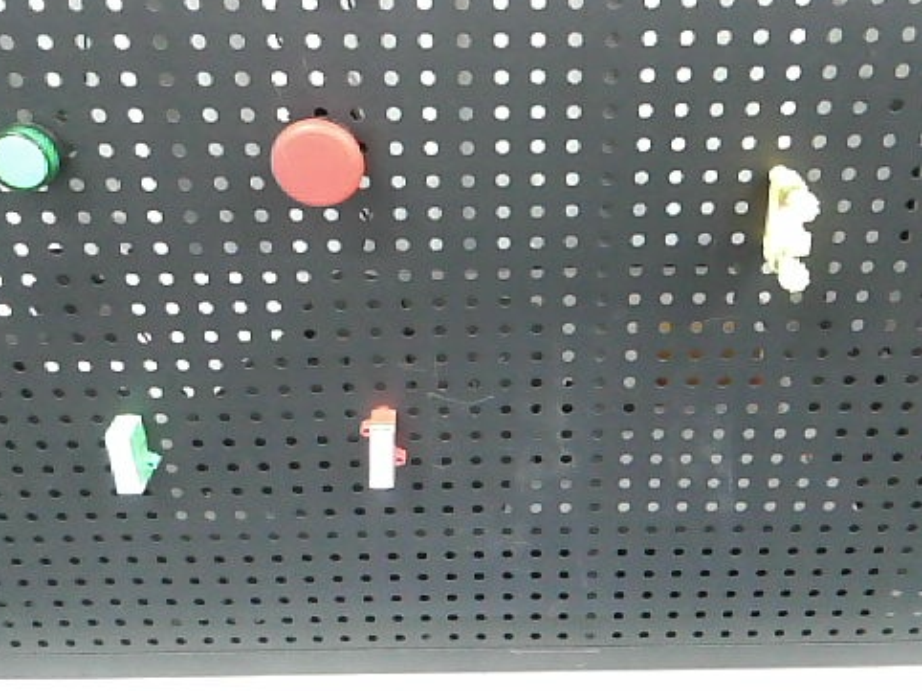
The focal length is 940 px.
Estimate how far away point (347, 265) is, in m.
0.442
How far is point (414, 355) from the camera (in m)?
0.468
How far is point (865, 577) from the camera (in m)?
0.537
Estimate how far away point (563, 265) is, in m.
0.449
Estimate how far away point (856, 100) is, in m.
0.417
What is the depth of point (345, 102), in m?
0.407
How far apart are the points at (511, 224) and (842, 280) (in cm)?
16.3
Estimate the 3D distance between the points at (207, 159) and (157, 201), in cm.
3.3
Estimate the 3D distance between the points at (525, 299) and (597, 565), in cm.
17.1
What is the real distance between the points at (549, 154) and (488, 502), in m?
0.196
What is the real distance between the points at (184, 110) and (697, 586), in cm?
37.1
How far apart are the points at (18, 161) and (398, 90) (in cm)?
16.6
